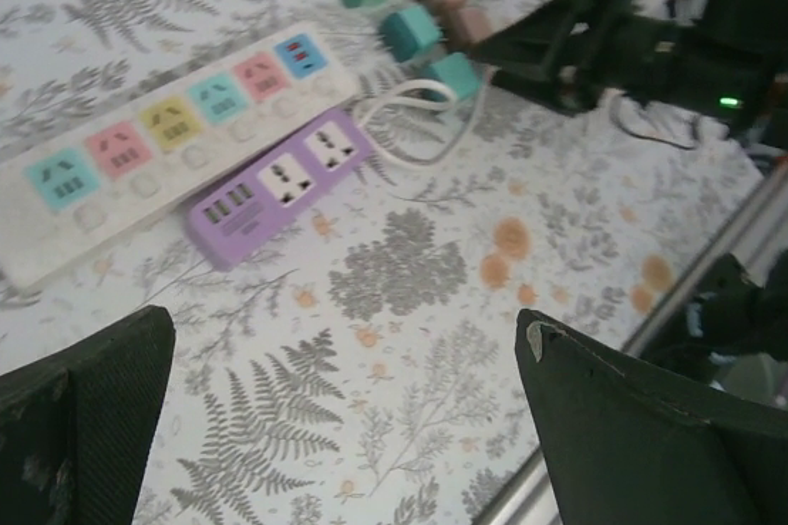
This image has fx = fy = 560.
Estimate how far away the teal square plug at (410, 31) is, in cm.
54.0
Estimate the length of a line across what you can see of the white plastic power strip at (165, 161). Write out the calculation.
Physical size: about 7.8 cm
Opposite edges: (132, 103), (186, 196)
Size in the image = sqrt((186 - 132)^2 + (196 - 103)^2) = 108 px
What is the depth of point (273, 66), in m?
0.444
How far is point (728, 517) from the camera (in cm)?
6.5
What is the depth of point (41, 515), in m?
0.087
